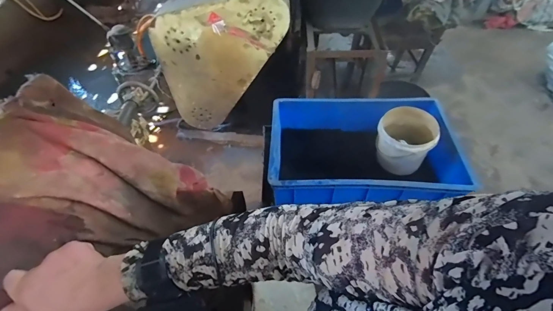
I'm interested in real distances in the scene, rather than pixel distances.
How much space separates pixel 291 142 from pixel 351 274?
826 millimetres

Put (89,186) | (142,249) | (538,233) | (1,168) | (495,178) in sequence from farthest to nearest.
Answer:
1. (495,178)
2. (89,186)
3. (1,168)
4. (142,249)
5. (538,233)

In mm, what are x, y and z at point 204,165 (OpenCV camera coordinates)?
(-451, 63, 1828)

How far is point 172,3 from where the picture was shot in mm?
1216

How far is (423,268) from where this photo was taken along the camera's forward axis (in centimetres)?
20.6

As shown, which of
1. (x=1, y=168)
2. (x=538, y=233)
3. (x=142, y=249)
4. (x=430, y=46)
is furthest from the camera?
(x=430, y=46)

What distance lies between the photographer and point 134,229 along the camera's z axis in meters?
0.55

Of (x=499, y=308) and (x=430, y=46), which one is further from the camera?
(x=430, y=46)

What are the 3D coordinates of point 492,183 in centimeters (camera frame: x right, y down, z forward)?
(124.5, 16.0, 168.7)

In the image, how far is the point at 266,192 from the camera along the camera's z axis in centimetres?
87.6

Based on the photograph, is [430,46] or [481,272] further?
[430,46]

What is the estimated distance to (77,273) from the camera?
0.34 metres

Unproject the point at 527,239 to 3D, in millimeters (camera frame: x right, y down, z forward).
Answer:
(138, 46, 161)

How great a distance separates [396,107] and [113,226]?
81.1 cm

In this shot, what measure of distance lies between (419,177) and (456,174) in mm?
176

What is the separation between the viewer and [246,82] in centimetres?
144.0

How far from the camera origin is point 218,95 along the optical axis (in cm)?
154.1

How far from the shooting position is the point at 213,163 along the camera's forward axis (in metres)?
1.84

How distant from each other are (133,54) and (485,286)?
2.14 m

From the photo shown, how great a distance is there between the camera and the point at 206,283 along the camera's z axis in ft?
1.09

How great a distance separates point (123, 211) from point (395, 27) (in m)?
1.93

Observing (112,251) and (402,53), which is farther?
(402,53)

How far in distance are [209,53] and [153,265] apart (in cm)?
117.5
